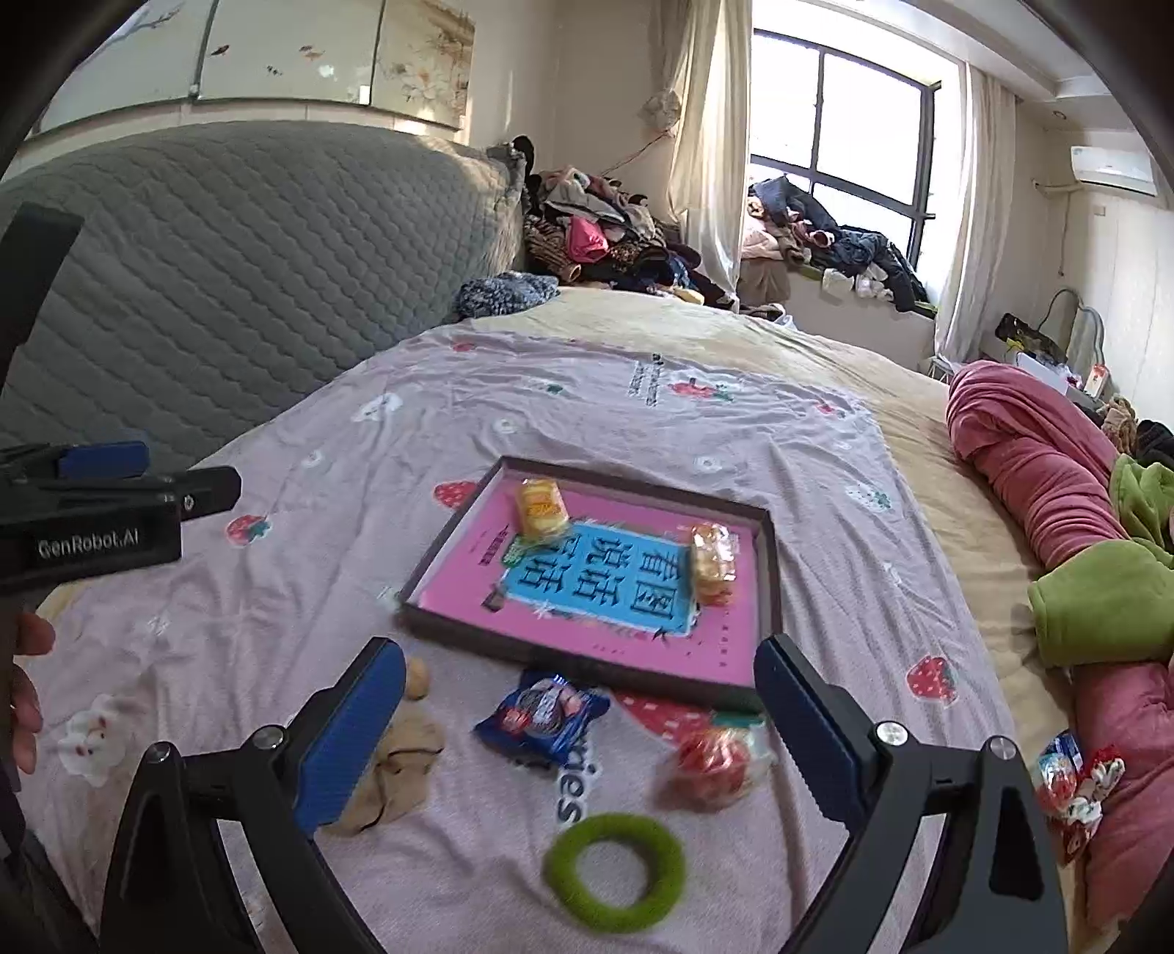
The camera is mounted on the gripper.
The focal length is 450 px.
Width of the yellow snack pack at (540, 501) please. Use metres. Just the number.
0.046

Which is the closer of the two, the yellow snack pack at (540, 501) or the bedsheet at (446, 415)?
yellow snack pack

